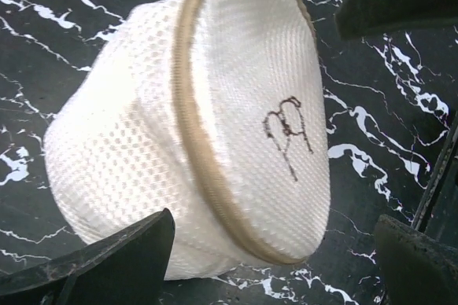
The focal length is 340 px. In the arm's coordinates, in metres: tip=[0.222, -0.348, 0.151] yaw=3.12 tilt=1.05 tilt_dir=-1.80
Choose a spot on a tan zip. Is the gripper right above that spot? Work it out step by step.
Tan zip: at (212, 181)
Where the gripper would land: (218, 223)
Error right in the image: about -0.027 m
Error up in the image: about 0.016 m
Image right, in the arm's axes = (cos(yaw), sin(yaw)) = (cos(3.12), sin(3.12)) = (-1.000, 0.022)
Image up, in the arm's axes = (-sin(yaw), cos(yaw)) = (-0.022, -1.000)
Move = error right * image right + error up * image up = -0.027 * (-1.000, 0.022) + 0.016 * (-0.022, -1.000) = (0.027, -0.017) m
Target = tip + move = (0.222, -0.348) + (0.027, -0.017) = (0.249, -0.365) m
Distance to move = sqrt(0.027^2 + (-0.017)^2) = 0.032 m
Lined up (within 0.02 m)? 0.032 >= 0.02, so no
